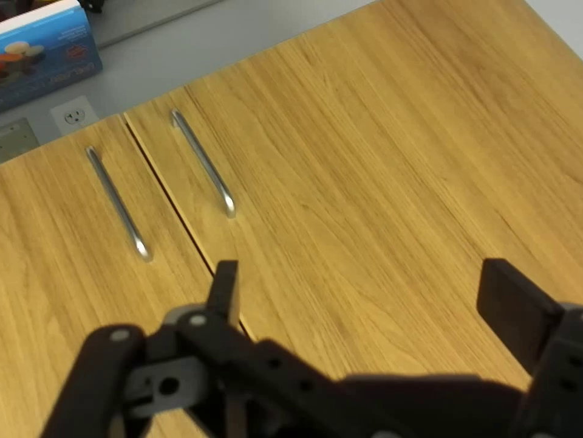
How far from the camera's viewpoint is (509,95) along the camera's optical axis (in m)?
0.459

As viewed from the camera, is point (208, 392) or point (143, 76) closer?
point (208, 392)

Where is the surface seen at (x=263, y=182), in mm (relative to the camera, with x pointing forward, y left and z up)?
(395, 25, 33)

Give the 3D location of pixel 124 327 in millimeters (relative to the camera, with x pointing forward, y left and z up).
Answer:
(108, 41, -27)

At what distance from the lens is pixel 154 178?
384mm

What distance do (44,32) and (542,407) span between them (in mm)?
741

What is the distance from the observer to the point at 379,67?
0.455 metres

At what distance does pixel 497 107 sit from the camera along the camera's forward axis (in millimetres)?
453

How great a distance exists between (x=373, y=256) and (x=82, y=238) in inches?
9.57

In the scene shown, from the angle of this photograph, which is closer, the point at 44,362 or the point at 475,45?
the point at 44,362

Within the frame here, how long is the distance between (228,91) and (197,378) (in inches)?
13.85

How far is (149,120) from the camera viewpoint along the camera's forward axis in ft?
1.325

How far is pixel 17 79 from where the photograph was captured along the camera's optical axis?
69.8 centimetres

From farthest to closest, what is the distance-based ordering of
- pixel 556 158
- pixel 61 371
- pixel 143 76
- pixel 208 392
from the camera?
pixel 143 76, pixel 556 158, pixel 61 371, pixel 208 392

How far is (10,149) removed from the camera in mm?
758

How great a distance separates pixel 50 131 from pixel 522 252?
2.502ft

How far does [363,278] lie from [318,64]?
0.721 ft

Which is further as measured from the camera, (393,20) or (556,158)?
(393,20)

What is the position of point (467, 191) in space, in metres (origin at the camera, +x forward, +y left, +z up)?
(0.416, -0.160, 0.025)

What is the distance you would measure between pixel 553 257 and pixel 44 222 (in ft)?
1.430

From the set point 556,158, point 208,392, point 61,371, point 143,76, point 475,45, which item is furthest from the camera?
point 143,76

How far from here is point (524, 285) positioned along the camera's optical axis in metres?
0.137

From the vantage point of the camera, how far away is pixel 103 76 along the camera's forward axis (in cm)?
83.1
